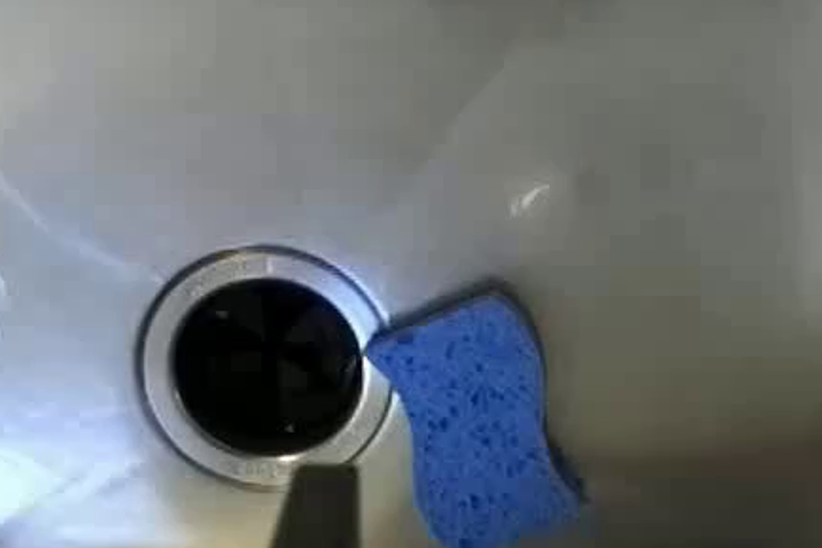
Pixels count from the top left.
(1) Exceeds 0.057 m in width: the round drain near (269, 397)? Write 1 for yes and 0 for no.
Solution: 1
